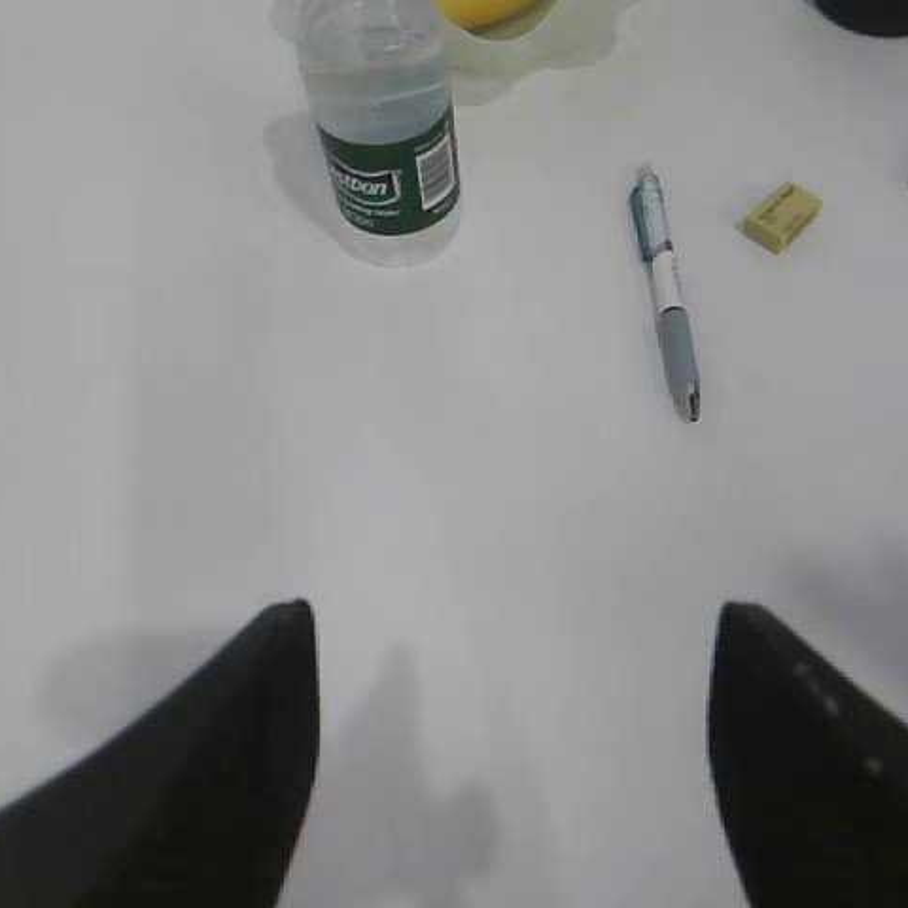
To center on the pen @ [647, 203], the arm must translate right.
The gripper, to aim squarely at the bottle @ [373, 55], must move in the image up.
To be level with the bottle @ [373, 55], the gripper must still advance two hundred seventy-two millimetres.
